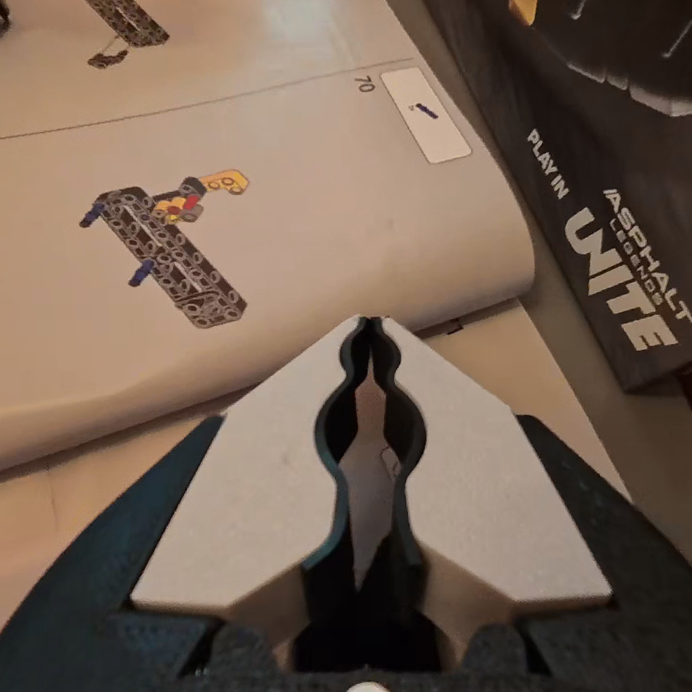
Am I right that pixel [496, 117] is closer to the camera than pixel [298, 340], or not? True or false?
False

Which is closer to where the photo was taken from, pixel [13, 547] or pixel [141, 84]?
It's pixel [13, 547].

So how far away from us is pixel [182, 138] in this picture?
The camera is 19cm from pixel [182, 138].

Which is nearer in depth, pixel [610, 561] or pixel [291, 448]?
Pretty sure it's pixel [610, 561].

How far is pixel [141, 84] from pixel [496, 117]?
Close to 14cm.

